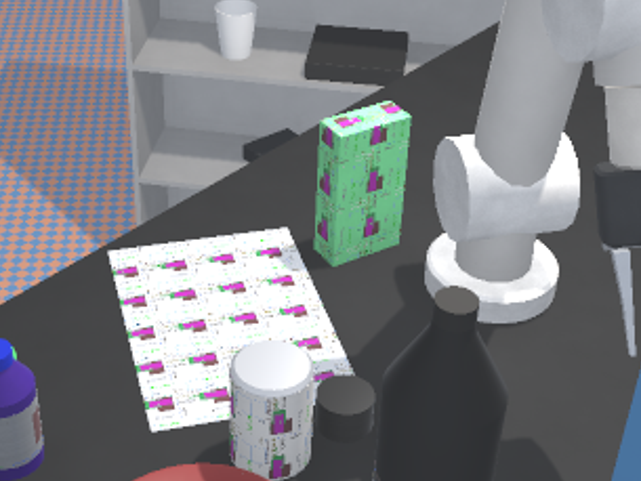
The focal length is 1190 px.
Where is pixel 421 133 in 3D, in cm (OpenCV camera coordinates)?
(13.3, -14.2, 158.9)

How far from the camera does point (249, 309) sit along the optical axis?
49.98 inches

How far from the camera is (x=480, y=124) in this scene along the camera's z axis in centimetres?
118.0

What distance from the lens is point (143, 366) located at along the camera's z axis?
1.189 metres

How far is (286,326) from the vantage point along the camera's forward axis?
4.098 ft

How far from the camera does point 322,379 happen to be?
118.5 centimetres

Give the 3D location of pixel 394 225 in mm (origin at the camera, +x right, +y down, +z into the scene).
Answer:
(83, -17, 1358)

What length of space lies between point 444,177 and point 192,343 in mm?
313

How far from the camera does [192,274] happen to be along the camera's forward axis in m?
1.317

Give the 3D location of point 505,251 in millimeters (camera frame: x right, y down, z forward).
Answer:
(192, 11, 1245)

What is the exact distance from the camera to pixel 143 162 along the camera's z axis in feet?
8.863

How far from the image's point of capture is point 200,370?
118.7 centimetres

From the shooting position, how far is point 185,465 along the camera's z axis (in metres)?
1.058
